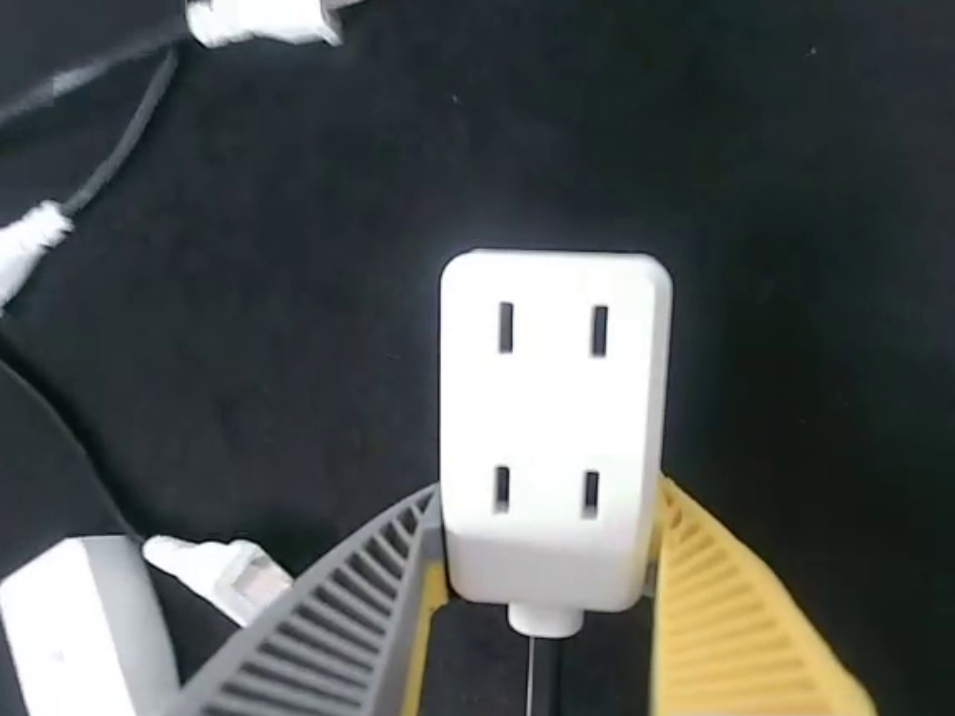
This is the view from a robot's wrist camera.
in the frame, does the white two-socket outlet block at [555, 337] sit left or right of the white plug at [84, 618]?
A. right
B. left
A.
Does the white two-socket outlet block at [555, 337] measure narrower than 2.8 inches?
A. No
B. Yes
B.
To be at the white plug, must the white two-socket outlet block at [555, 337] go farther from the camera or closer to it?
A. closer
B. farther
B.
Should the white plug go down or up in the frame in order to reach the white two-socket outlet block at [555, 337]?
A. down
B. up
B.
